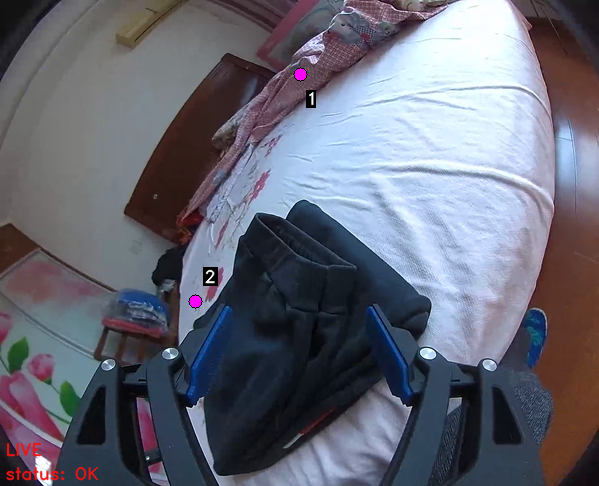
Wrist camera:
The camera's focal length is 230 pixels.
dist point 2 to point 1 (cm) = 88.7
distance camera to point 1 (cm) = 66.6
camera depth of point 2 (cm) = 71.5
